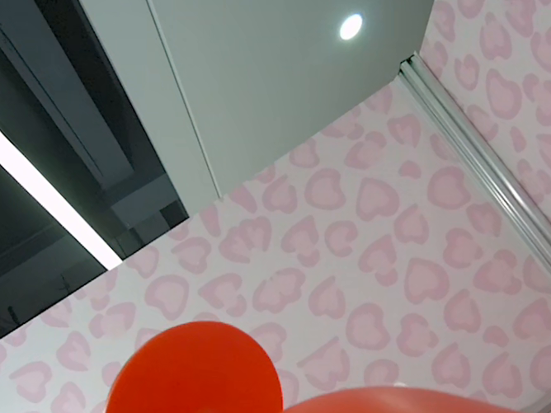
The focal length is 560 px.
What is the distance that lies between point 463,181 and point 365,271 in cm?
21.6

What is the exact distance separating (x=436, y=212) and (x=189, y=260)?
0.408 metres

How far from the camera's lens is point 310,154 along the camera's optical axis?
0.970 meters

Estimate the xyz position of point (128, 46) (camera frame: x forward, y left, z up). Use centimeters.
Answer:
(219.9, 53.0, 51.8)

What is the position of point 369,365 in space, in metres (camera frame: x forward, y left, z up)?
(0.811, -0.143, -0.229)

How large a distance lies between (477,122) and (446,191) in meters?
0.111

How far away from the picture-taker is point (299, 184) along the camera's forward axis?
0.949 m

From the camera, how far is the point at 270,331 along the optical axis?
848mm

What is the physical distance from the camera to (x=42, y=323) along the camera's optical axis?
879 millimetres

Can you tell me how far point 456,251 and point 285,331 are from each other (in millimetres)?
296

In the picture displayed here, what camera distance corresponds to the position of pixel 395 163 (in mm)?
946

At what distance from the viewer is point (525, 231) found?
857 millimetres

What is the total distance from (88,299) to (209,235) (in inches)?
8.51

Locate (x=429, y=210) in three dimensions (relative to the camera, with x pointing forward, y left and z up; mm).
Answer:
(906, -251, -12)

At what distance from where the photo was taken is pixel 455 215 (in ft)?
2.942

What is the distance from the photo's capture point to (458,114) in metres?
0.942

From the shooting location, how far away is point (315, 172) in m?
0.956
